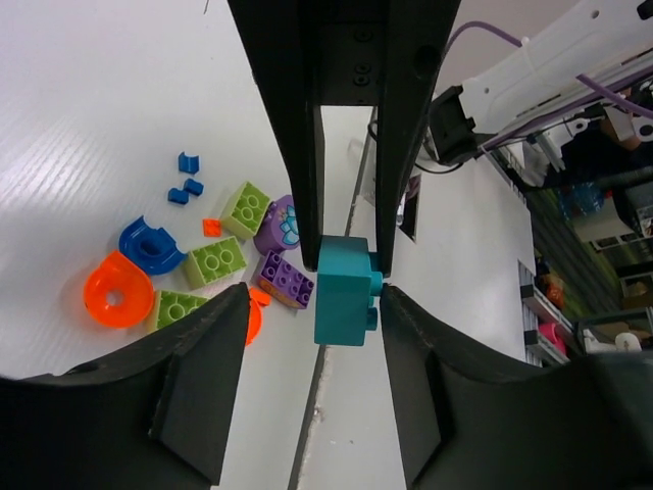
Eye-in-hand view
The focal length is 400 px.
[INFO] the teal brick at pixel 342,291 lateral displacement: right: 1.1 cm
